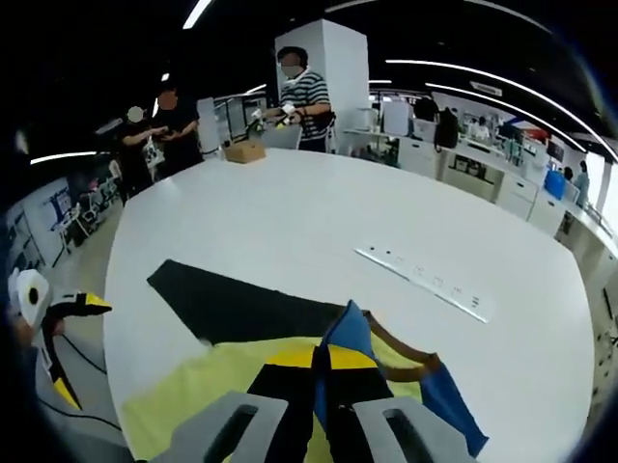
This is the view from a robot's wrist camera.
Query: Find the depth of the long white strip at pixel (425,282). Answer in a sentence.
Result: The long white strip at pixel (425,282) lies at roughly 32.9 centimeters from the camera.
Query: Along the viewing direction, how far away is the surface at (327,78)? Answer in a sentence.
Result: The picture puts the surface at (327,78) at a depth of 188.2 centimeters.
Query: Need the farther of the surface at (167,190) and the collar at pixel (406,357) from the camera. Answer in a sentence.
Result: Of the surface at (167,190) and the collar at pixel (406,357), the more distant from the viewpoint is the surface at (167,190).
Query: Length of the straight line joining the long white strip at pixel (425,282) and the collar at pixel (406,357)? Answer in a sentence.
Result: The distance of the long white strip at pixel (425,282) from the collar at pixel (406,357) is about 15.3 centimeters.
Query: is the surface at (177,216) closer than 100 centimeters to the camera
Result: Yep.
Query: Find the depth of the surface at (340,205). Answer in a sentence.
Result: The surface at (340,205) lies at roughly 55.9 centimeters from the camera.
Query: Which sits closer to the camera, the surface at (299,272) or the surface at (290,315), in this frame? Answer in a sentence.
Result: Comparing how far the surface at (299,272) and the surface at (290,315) are from the camera, the nearer is the surface at (290,315).
